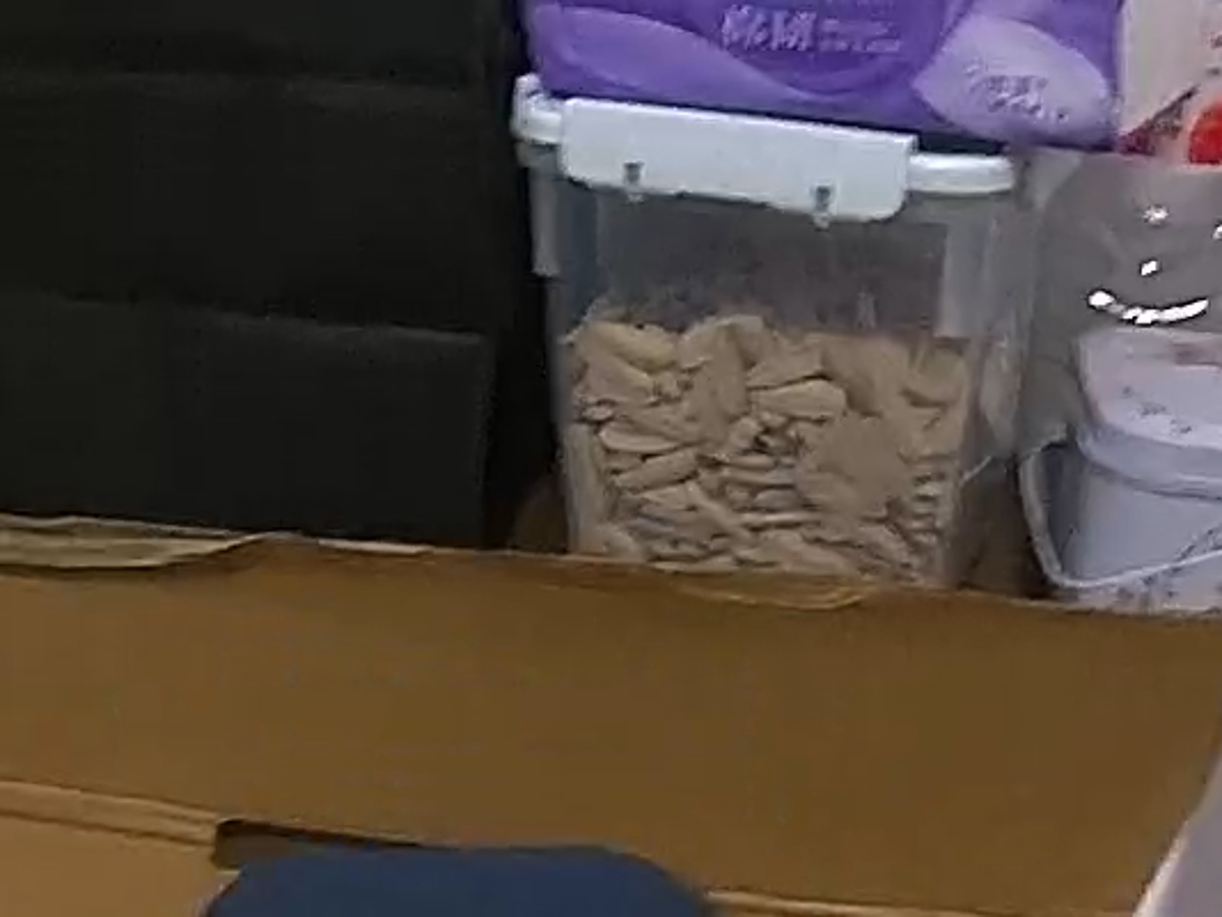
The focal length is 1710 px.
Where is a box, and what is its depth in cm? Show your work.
Position in the image: (792, 317)
Edge pixels: (550, 317), (1021, 371)
Span in the image = sqrt((1021 - 550)^2 + (371 - 317)^2) = 474 px
Physical span: about 11.2 cm
Distance = focal length * physical span / span in the image = 1710 * 11.2 / 474 = 40.4 cm
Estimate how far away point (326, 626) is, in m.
0.30
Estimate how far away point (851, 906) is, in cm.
31.6
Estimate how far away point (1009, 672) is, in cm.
28.5
